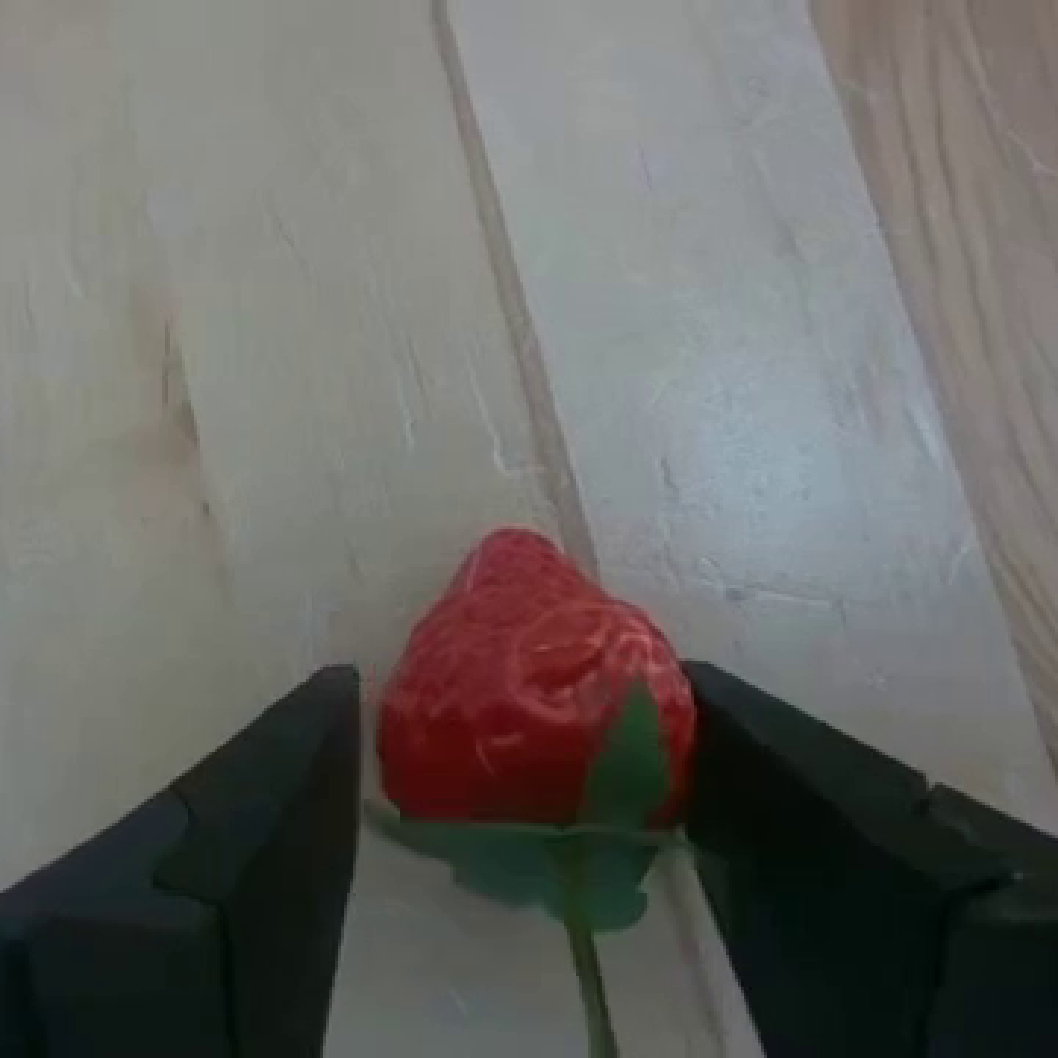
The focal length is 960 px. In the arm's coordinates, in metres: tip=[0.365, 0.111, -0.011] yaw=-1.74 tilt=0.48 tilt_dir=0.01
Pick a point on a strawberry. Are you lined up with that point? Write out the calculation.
Strawberry: at (518, 700)
Spot straight below the gripper: (520, 696)
Gap right in the picture ≈ 0.000 m
Gap up in the picture ≈ 0.001 m
Picture right, in the arm's axes = (cos(yaw), sin(yaw)) = (cos(-1.74), sin(-1.74)) = (-0.168, -0.986)
Picture up, in the arm's axes = (-sin(yaw), cos(yaw)) = (0.986, -0.168)
Move = gap right × picture right + gap up × picture up = 0.000 × (-0.168, -0.986) + 0.001 × (0.986, -0.168) = (0.001, 0.000) m
Goal = tip + move = (0.365, 0.111) + (0.001, 0.000) = (0.366, 0.111) m
Length of the move = √(0.001² + 0.000²) = 0.001 m
Lined up (within 0.02 m)? 0.001 < 0.02, so yes
